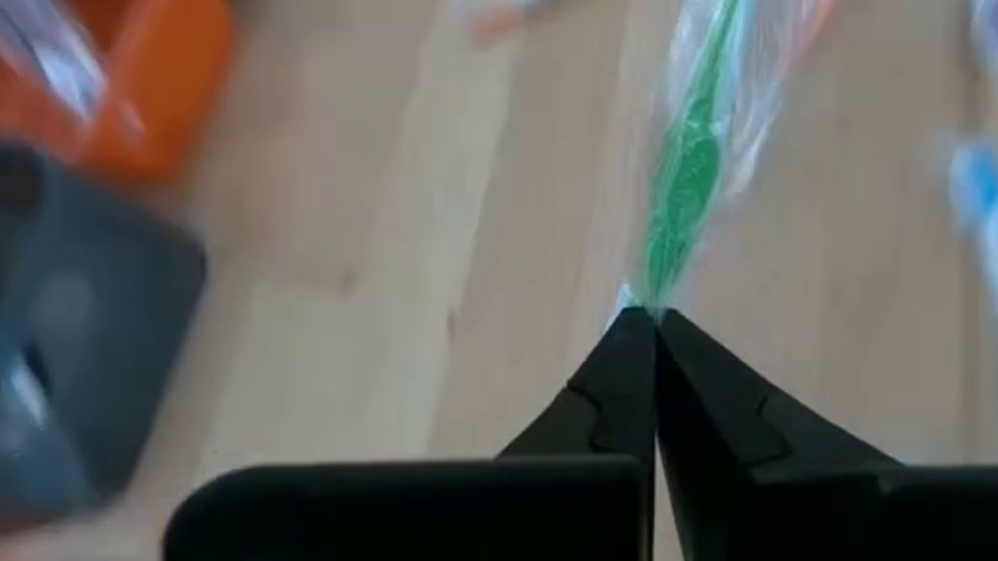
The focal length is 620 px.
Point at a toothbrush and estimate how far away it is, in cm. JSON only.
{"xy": [975, 170], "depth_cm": 23.6}
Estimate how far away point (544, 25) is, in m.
0.287
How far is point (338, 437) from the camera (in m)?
0.239
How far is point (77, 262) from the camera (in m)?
0.209
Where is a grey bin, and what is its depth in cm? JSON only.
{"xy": [89, 273], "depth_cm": 21.4}
